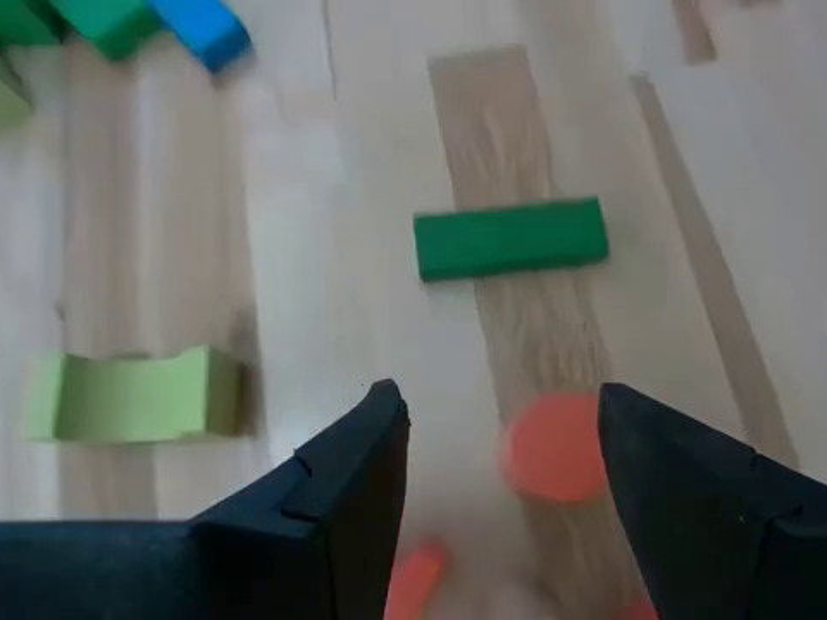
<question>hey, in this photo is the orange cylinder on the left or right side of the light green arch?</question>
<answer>right</answer>
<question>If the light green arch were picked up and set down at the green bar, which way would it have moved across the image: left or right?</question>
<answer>right</answer>
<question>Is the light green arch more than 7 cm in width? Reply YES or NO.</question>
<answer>NO</answer>
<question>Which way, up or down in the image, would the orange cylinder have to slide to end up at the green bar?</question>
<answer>up</answer>
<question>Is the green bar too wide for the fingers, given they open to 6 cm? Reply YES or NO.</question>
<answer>NO</answer>
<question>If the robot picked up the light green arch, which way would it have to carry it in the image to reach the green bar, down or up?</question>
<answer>up</answer>
